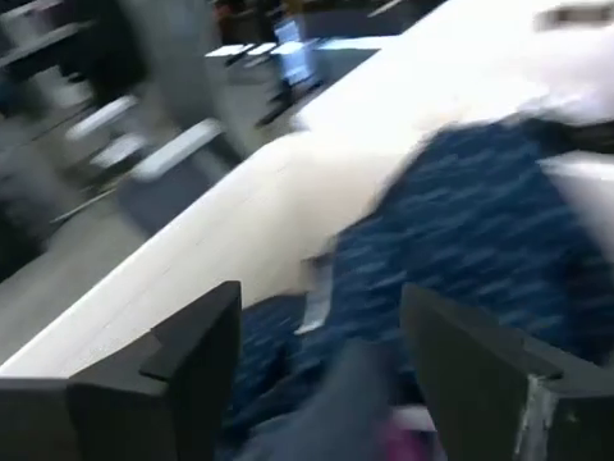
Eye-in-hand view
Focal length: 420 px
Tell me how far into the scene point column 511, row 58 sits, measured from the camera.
~0.573 m.
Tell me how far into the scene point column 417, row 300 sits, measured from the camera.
~0.096 m.
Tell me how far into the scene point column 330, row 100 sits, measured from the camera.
~0.448 m.
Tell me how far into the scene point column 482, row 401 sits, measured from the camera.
~0.071 m.
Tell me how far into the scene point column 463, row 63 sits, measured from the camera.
~0.565 m.
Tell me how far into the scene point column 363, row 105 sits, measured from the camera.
~0.451 m.
